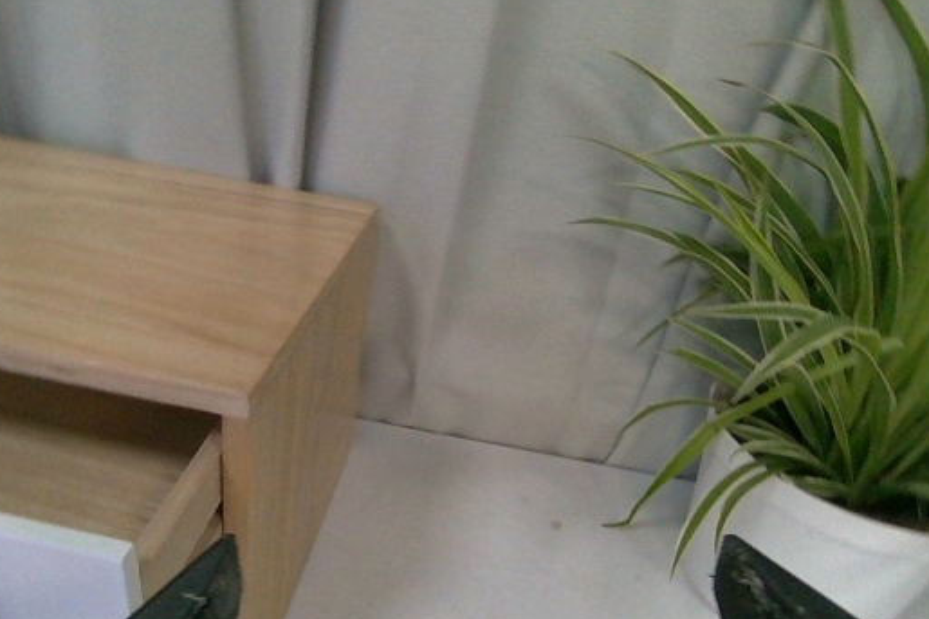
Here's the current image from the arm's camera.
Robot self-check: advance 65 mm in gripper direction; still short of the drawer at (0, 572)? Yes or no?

yes

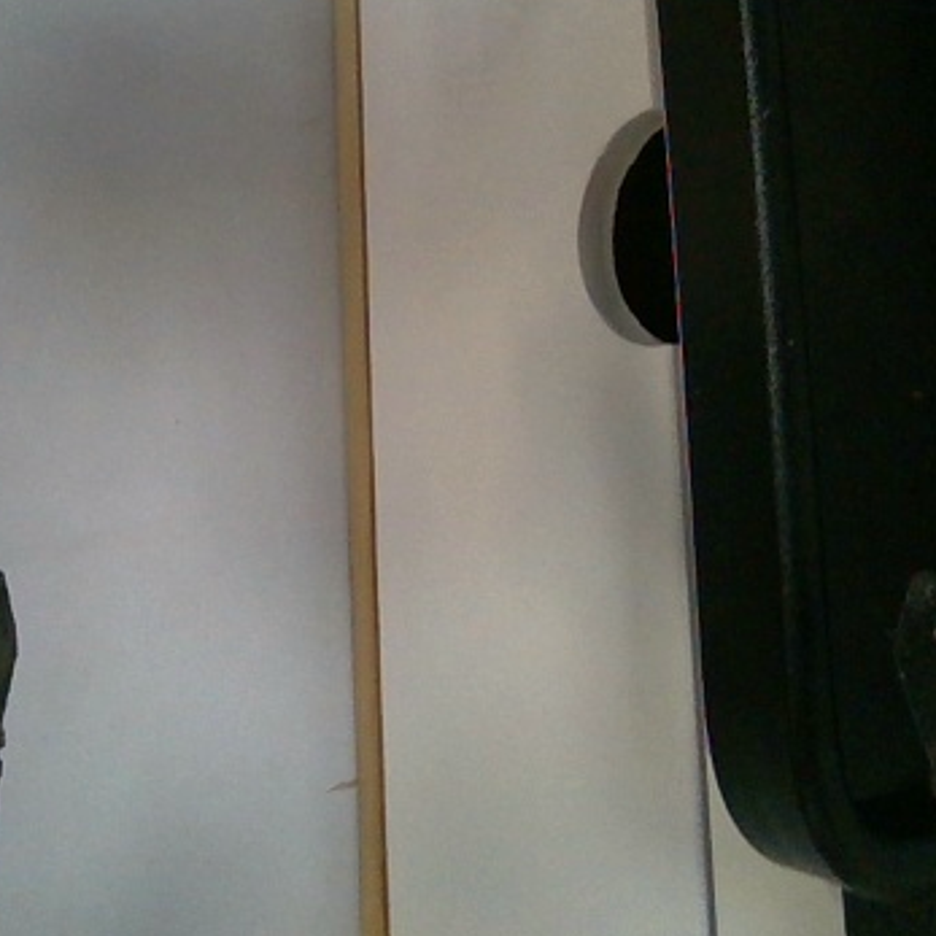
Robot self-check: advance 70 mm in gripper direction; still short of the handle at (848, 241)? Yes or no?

no

